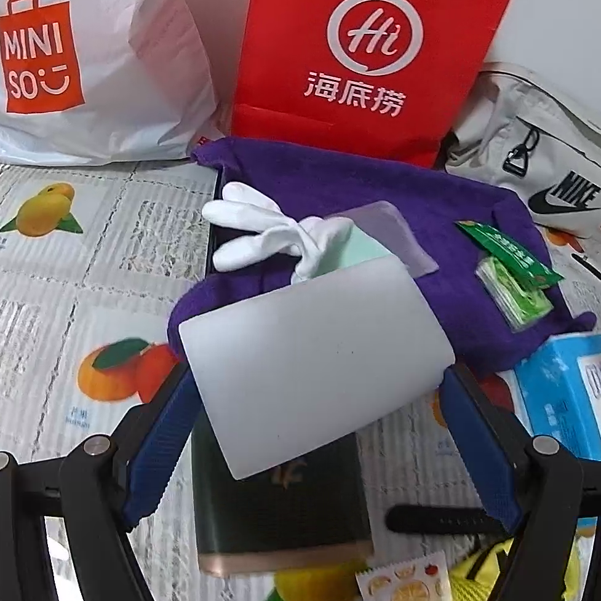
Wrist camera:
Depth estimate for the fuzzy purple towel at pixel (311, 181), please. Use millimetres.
Roughly 355 mm.

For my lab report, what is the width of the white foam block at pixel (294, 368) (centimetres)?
4.9 cm

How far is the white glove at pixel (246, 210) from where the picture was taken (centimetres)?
Maybe 25.0 cm.

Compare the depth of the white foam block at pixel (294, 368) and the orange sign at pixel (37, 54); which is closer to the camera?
The white foam block is the nearer one.

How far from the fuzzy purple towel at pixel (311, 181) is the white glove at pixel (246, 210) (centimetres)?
Approximately 12.1 cm.

